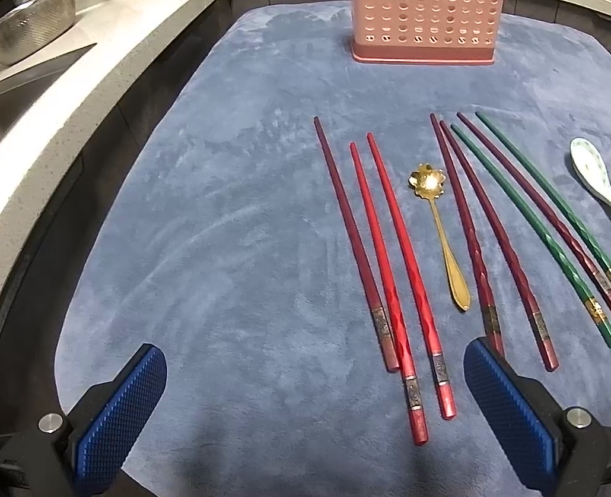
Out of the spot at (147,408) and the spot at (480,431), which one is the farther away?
the spot at (480,431)
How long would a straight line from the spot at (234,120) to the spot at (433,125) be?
about 19.8 cm
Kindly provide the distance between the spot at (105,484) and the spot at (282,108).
about 35.2 cm
